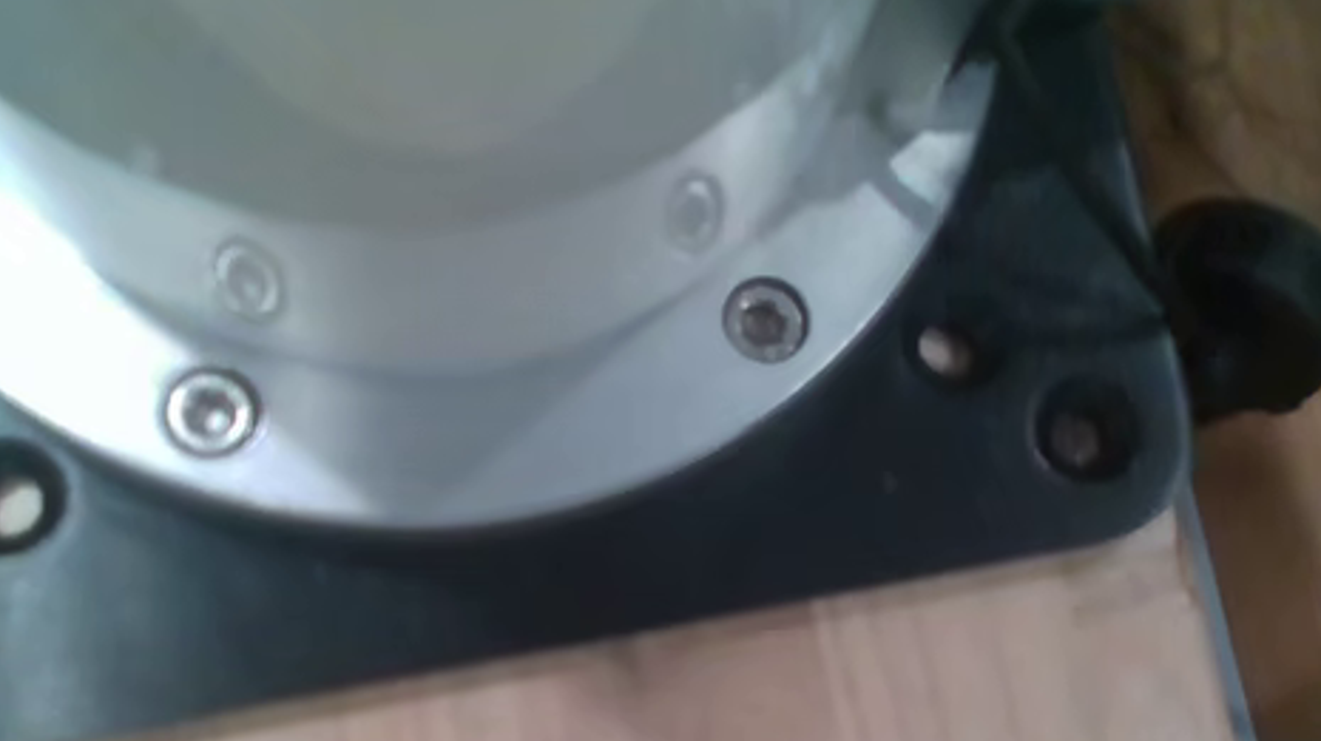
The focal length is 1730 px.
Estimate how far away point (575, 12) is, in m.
0.08
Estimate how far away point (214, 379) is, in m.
0.14
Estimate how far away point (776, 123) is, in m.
0.11
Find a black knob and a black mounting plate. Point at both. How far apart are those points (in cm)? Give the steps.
Black knob: at (1254, 302), depth ≈ 18.9 cm
Black mounting plate: at (964, 472), depth ≈ 18.8 cm
Difference across the image ≈ 3.6 cm
Depth difference = 18.9 − 18.8 = 0.1 cm
Distance = √(difference across the image² + depth difference²) = √(3.6² + 0.1²) = 3.6 cm
